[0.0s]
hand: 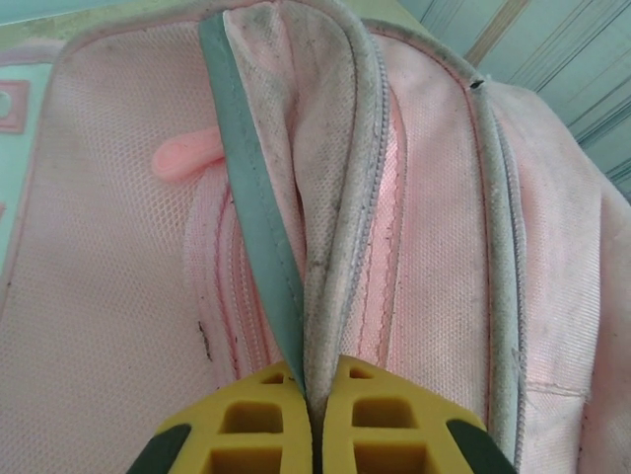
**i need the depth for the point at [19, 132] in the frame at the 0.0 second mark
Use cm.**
33.5

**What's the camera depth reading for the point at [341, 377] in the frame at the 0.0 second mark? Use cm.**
8.0

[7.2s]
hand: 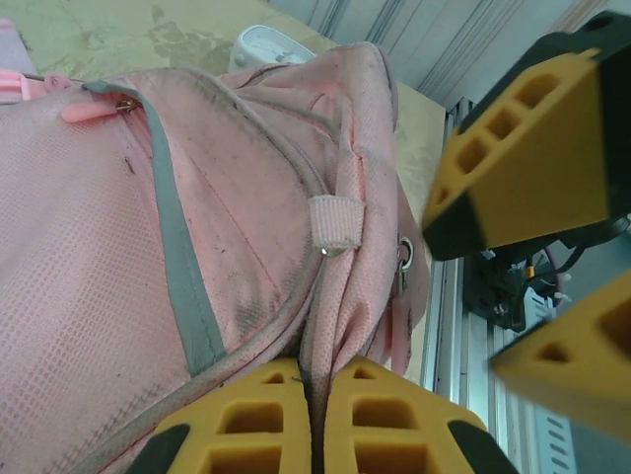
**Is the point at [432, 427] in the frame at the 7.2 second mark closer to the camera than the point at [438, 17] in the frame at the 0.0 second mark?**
yep

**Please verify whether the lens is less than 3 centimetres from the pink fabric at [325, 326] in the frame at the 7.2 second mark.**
nope

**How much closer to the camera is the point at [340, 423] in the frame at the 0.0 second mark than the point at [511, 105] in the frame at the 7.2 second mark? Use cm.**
2.6

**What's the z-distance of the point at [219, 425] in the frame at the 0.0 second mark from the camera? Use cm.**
6.3

